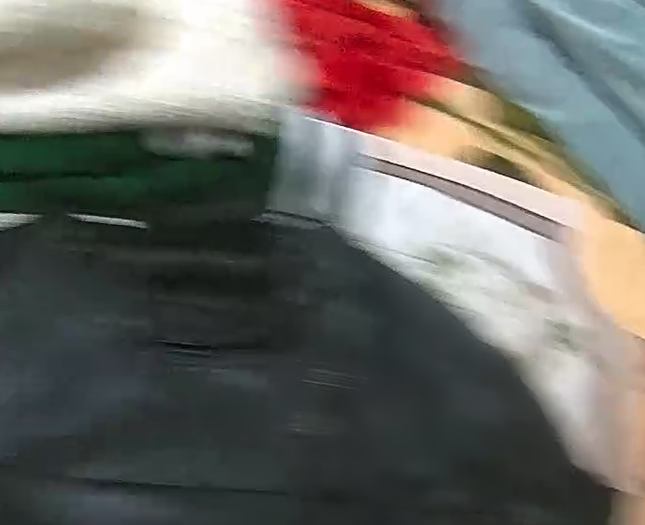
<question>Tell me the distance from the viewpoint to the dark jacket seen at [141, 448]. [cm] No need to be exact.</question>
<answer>26 cm.</answer>
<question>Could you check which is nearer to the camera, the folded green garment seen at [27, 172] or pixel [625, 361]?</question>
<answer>The folded green garment seen at [27, 172].</answer>
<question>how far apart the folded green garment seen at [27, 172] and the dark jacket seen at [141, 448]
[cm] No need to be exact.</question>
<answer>17 cm.</answer>
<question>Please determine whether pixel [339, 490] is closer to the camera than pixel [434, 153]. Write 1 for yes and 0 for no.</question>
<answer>1</answer>
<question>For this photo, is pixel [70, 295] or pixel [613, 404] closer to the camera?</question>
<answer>Pixel [70, 295].</answer>
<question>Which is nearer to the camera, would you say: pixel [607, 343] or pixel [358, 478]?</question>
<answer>Pixel [358, 478].</answer>
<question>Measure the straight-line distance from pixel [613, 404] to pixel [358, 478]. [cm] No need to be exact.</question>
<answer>24 cm.</answer>
